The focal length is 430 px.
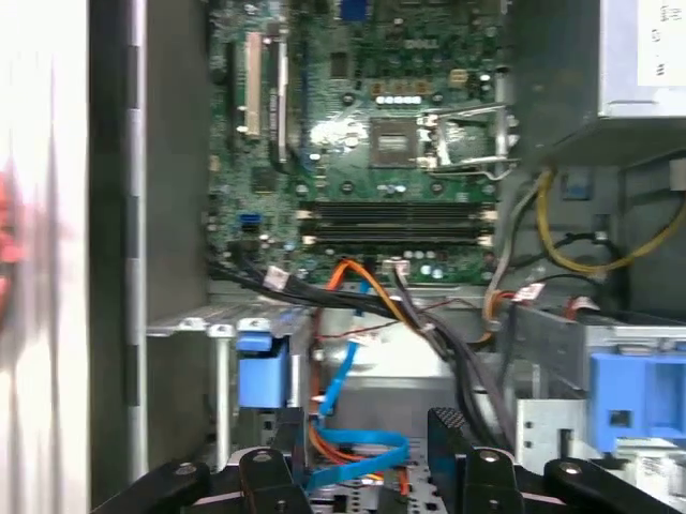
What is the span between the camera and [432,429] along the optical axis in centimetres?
14.1

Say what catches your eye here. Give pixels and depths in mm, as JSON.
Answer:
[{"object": "disk", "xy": [262, 369], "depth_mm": 225}]

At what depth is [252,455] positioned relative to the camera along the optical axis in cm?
11.1

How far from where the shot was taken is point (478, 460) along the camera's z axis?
0.354ft

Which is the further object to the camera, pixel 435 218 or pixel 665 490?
pixel 435 218

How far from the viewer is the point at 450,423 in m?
0.13

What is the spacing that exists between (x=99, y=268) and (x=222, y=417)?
100 millimetres

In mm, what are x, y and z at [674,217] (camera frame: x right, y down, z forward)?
(227, -30, 286)

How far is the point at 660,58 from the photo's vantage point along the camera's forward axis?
0.692 feet

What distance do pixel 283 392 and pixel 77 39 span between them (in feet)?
1.27

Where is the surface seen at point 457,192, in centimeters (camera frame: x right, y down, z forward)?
(9.8, -5.8, 35.7)

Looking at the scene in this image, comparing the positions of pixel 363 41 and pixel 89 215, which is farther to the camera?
pixel 363 41

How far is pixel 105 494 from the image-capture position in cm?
21.3

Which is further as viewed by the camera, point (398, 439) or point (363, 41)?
point (363, 41)

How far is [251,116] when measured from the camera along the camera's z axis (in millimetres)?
353

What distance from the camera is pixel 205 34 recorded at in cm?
35.0

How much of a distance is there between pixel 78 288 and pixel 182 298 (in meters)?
0.16

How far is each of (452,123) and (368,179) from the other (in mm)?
85
